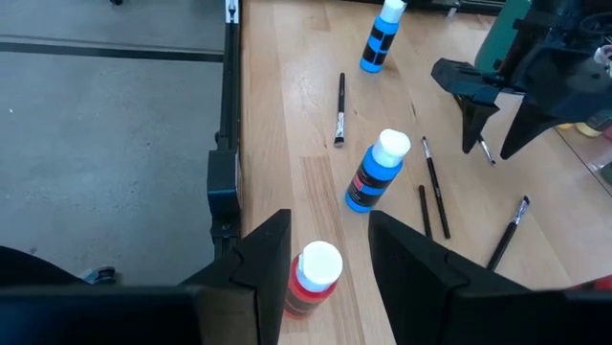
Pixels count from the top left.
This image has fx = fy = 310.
[request] Which way is the red bottle at (314, 278) from the hand, and how far along each of the hand's axes? Use cm. Return JSON. Count right and down and forward as positive.
[reply] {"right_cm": -0.5, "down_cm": 6.9, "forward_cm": 5.4}
[request] Moving forward 30 cm along where it's aimed, does the hand stay short of the blue bottle at (374, 172)? Return JSON.
[reply] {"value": false}
[request] Sideways adjustment for the blue bottle at (374, 172)? Use cm. Return JSON. Use signs: + is right.
[reply] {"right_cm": 5.0}
